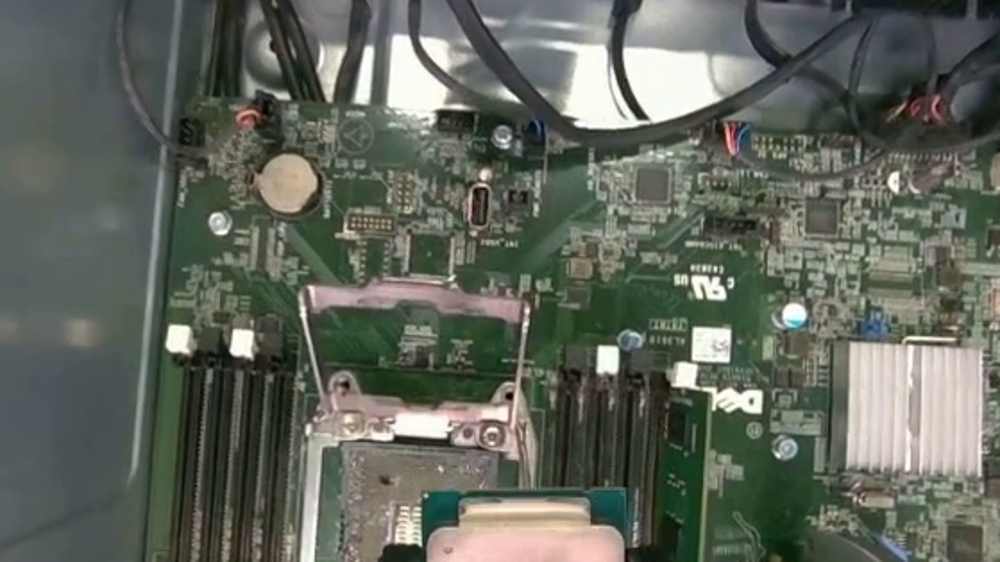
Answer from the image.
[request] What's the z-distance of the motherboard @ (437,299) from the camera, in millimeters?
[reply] 240 mm
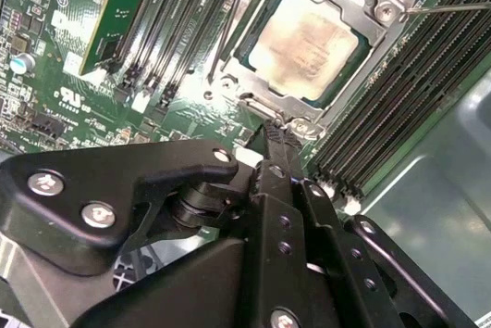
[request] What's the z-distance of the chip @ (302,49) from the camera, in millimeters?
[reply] 177 mm
